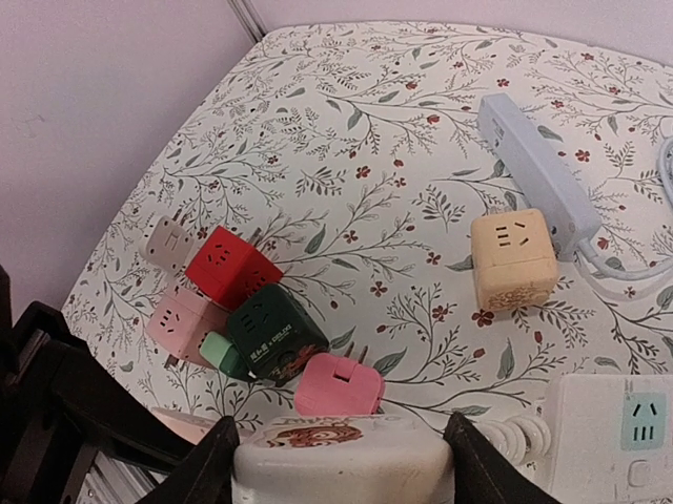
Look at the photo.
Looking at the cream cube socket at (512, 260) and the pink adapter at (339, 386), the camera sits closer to the cream cube socket.
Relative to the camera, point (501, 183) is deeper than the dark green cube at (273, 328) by 5 cm.
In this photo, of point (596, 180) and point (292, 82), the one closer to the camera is point (596, 180).
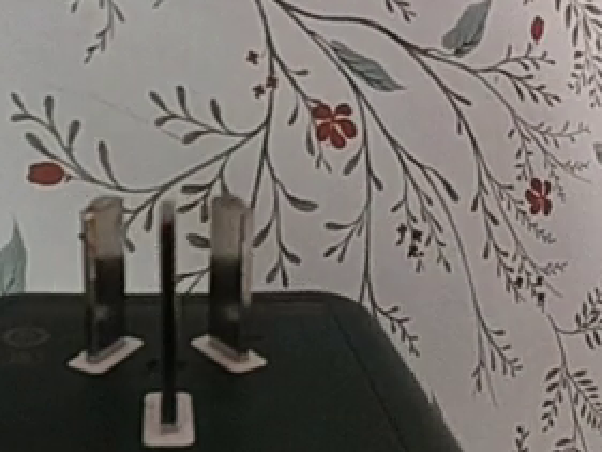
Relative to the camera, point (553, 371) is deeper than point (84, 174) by 7 cm.
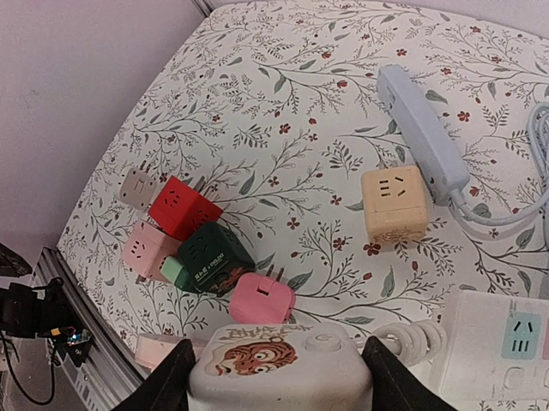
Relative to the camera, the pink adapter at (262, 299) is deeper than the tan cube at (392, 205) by 5 cm.
